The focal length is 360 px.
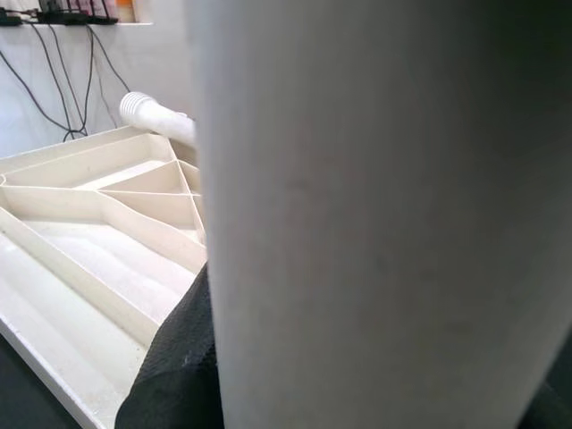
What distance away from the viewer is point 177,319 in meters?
0.069

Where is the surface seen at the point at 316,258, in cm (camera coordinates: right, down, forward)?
(0.5, 0.7, 5.5)

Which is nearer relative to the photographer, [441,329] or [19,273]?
[441,329]

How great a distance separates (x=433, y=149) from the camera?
4.7cm

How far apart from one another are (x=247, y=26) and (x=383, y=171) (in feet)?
0.089

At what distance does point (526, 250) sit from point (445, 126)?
23 mm

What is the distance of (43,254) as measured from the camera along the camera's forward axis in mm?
330

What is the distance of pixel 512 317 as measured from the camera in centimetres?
5.9

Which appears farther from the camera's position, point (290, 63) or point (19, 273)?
point (19, 273)

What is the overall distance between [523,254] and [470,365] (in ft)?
0.071

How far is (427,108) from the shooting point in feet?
0.150

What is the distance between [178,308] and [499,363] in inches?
2.31

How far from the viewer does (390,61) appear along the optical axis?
45 mm

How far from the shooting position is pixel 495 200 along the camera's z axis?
0.049 metres

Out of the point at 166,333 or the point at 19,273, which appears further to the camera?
the point at 19,273

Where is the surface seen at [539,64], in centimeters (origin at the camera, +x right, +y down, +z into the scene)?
(3.0, -1.8, 4.3)

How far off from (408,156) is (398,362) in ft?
0.113

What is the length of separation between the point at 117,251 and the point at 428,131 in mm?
349

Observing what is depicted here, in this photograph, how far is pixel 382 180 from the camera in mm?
49

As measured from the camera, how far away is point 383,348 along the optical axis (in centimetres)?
5.9

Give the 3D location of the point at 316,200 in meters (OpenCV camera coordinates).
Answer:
(0.004, -0.002, 0.053)
